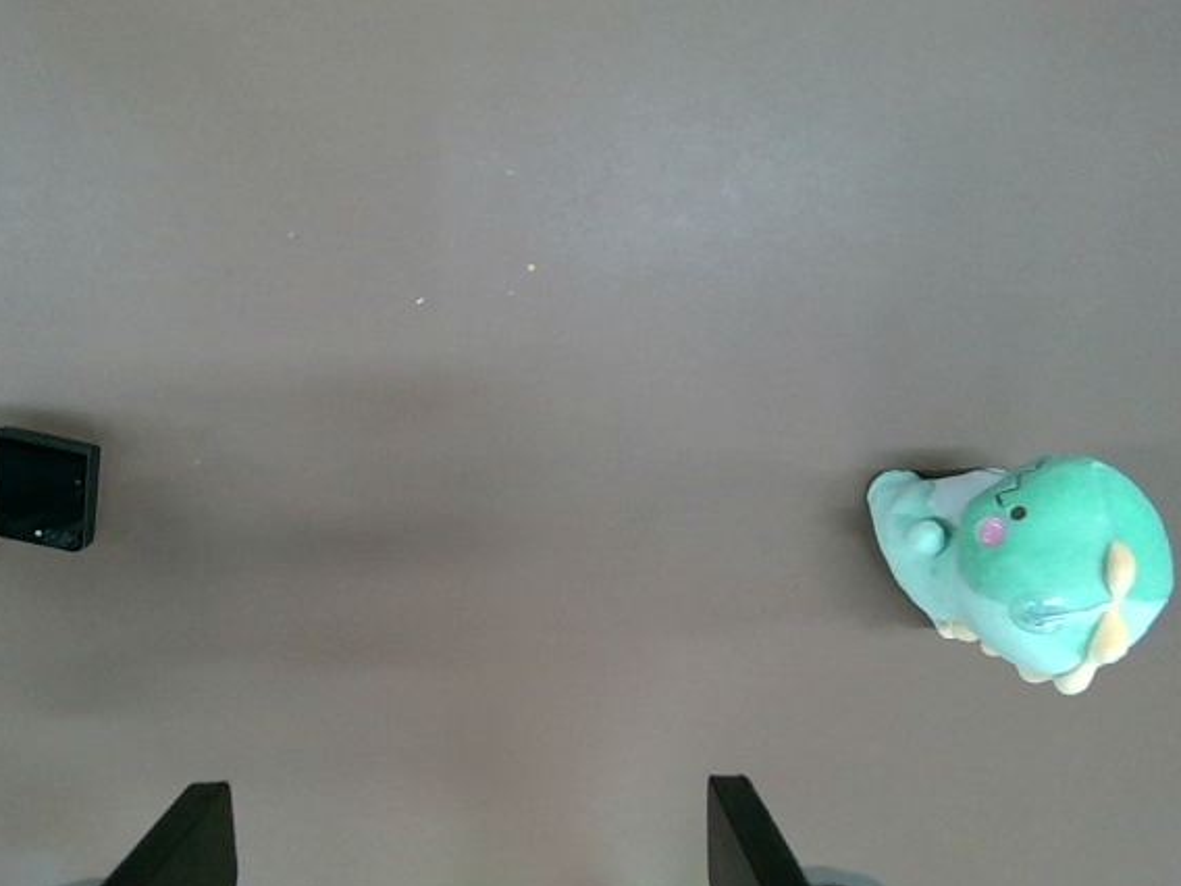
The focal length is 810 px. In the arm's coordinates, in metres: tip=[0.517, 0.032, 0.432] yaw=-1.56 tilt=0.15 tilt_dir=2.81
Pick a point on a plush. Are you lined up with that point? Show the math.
Plush: pixel (1030, 570)
Going straight down, the gripper lands at: (534, 428)
Error right in the image ≈ 0.272 m
Error up in the image ≈ -0.052 m
Image right, in the arm's axes = (cos(yaw), sin(yaw)) = (cos(-1.56), sin(-1.56)) = (0.011, -1.000)
Image up, in the arm's axes = (-sin(yaw), cos(yaw)) = (1.000, 0.011)
Move = error right · image right + error up · image up = 0.272 · (0.011, -1.000) + (-0.052) · (1.000, 0.011) = (-0.049, -0.273) m
Target = tip + move = (0.517, 0.032) + (-0.049, -0.273) = (0.468, -0.241) m
Length of the move = √((-0.049)² + (-0.273)²) = 0.277 m
Lined up (within 0.02 m)? 0.277 ≥ 0.02, so no
